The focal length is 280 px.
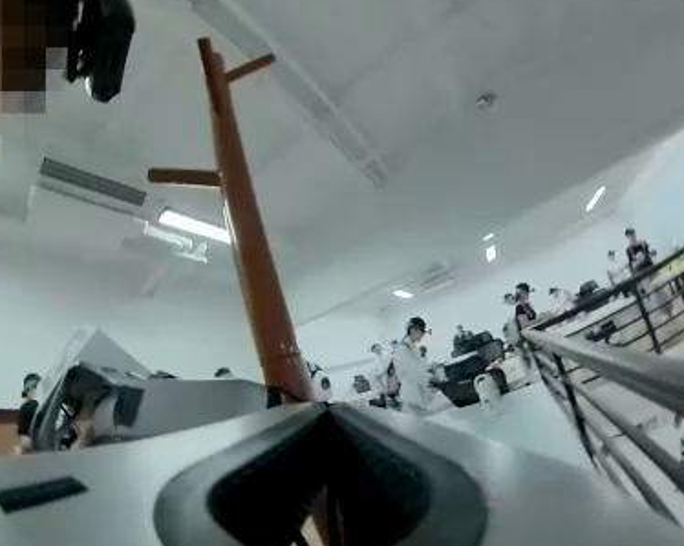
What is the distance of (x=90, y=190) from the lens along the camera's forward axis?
153.4cm

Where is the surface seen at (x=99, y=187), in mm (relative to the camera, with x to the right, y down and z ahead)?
(-1745, -612, 1536)

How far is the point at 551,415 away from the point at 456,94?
3028mm

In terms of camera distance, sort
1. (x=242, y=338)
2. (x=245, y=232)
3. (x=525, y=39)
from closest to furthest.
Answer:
1. (x=245, y=232)
2. (x=525, y=39)
3. (x=242, y=338)

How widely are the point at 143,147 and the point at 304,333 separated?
3457mm

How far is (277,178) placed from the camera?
293.5cm

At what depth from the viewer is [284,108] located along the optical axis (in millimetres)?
2176

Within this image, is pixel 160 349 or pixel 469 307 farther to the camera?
pixel 469 307

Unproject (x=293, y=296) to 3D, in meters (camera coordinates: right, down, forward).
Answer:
(-0.741, 0.368, 4.163)

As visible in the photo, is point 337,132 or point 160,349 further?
point 160,349

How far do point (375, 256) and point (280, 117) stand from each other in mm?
2002

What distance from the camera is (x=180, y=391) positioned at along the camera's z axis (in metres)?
0.119

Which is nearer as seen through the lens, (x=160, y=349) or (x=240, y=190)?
(x=240, y=190)

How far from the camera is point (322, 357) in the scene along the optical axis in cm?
435.3

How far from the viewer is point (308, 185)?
3183 millimetres

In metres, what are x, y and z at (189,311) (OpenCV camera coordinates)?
(-2.204, 0.567, 3.650)

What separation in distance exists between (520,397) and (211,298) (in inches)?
161.20

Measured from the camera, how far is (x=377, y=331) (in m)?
4.959

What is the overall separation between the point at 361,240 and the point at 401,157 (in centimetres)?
117.3

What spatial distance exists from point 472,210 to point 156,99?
10.708 feet

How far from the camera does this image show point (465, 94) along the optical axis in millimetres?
2560

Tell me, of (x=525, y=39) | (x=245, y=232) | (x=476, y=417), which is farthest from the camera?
(x=525, y=39)

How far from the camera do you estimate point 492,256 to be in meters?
4.242
